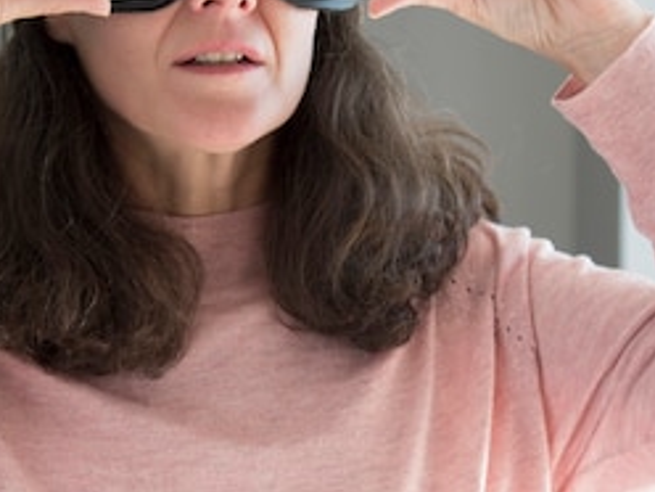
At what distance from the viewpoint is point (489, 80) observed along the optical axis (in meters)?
4.82

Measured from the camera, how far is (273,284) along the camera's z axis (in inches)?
48.2

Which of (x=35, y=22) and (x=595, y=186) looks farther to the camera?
(x=595, y=186)

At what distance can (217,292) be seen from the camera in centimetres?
123

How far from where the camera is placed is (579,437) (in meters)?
1.21

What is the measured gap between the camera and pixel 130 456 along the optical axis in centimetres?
114

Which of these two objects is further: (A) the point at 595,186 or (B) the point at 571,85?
(A) the point at 595,186

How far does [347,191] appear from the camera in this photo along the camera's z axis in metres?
1.24

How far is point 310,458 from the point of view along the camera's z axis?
3.77 ft

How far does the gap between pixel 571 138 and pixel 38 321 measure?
3759 millimetres

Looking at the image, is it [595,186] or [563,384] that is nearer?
[563,384]

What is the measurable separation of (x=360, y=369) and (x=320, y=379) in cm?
2

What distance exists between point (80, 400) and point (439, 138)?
1.08 ft

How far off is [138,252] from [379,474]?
0.19 meters

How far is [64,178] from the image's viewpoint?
1251mm

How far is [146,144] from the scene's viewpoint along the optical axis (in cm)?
128

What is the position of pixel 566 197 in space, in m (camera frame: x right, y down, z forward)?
(0.55, -0.11, 4.82)

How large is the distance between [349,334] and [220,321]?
75 millimetres

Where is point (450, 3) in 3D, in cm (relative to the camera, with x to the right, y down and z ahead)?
(7, -14, 117)

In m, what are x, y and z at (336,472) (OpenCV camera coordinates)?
(0.01, 0.12, 1.15)

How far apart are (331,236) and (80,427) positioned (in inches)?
7.4
